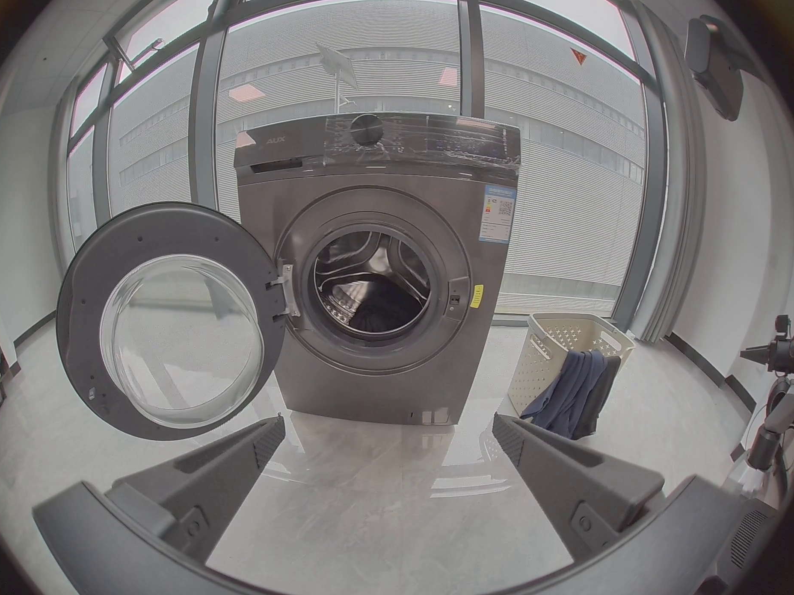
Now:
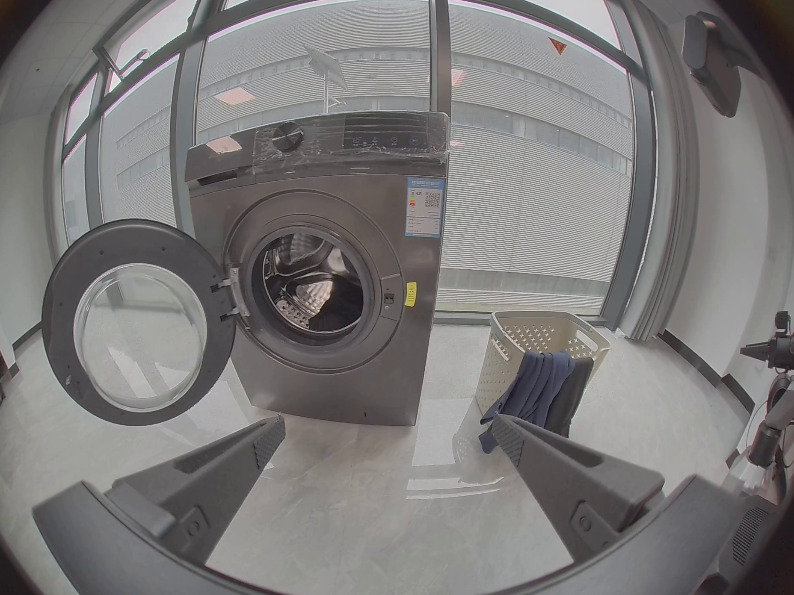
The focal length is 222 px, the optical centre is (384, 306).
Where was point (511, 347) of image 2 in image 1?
[553, 347]
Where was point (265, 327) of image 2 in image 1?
[314, 328]
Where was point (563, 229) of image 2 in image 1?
[580, 234]
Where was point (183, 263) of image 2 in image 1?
[238, 256]
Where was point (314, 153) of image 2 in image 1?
[396, 150]
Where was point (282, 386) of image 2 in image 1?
[326, 388]
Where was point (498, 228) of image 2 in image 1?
[521, 232]
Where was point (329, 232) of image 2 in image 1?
[403, 232]
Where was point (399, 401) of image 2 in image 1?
[448, 400]
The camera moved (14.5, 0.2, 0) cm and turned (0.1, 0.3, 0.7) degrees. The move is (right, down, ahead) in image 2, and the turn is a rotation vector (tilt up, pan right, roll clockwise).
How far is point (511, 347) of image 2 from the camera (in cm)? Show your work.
Match in image 1: (553, 347)
Lens distortion: too large to triangulate
Depth by eye: about 53.9 cm
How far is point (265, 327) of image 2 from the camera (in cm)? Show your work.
Match in image 1: (314, 328)
Lens distortion: too large to triangulate
Depth by eye: about 54.3 cm
